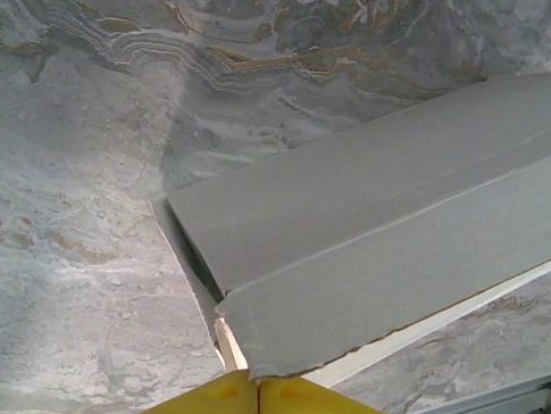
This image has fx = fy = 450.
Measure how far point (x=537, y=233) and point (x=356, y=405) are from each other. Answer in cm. 7.7 cm.
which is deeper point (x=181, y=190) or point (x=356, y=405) Point (x=181, y=190).
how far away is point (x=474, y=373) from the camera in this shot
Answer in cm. 35.9 cm.
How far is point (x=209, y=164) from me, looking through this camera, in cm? 22.3 cm.
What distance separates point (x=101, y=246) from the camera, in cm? 21.6 cm.
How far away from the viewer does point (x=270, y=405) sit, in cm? 7.2 cm.
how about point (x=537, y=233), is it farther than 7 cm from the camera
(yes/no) Yes.
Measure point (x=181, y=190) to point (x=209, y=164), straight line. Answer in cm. 2.0 cm.
